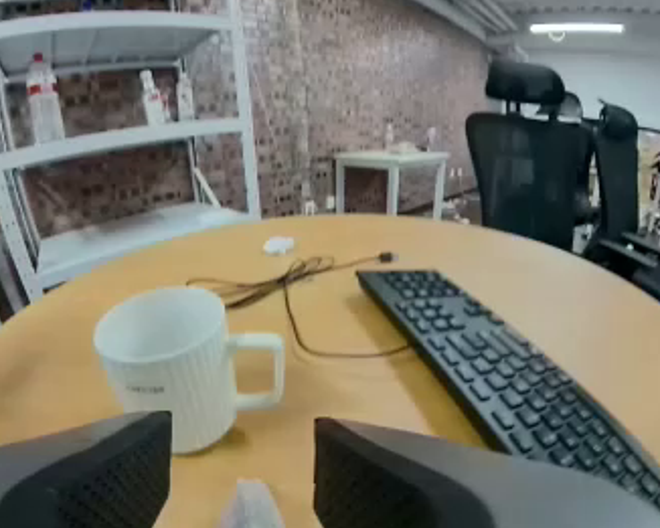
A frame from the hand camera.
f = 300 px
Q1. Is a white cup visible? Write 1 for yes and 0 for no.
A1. 1

